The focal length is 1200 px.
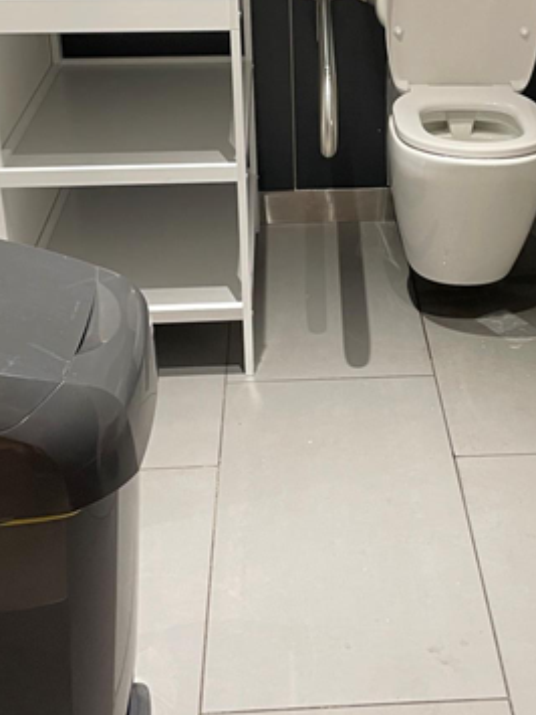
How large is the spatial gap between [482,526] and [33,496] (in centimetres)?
108

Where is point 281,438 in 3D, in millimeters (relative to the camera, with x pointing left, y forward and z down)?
(-28, 2441, 157)

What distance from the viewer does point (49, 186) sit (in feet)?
8.65

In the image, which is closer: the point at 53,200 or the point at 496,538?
the point at 496,538

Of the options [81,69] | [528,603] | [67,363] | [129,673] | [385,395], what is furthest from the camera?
[81,69]

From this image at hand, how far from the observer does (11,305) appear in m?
1.37

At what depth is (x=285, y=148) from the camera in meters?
3.25

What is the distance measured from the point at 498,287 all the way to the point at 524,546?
1.00 meters

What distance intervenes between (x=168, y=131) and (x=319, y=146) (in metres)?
0.71

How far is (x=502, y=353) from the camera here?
2.68 metres

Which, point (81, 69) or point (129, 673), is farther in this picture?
point (81, 69)

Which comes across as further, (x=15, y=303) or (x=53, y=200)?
(x=53, y=200)

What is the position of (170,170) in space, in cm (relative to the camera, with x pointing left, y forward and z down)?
(20, 242, -38)

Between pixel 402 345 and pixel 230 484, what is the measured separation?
0.61 m

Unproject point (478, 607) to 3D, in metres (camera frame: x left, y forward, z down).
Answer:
(-0.34, 1.99, 0.40)

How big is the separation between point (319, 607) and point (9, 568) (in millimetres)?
763

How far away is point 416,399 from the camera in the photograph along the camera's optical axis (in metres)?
2.53

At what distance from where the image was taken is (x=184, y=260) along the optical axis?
2.76m

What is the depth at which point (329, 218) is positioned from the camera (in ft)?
10.9

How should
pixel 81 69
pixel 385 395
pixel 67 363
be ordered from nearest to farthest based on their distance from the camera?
pixel 67 363, pixel 385 395, pixel 81 69

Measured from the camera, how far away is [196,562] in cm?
213

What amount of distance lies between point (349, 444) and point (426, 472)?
175 millimetres

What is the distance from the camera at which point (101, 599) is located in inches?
57.4
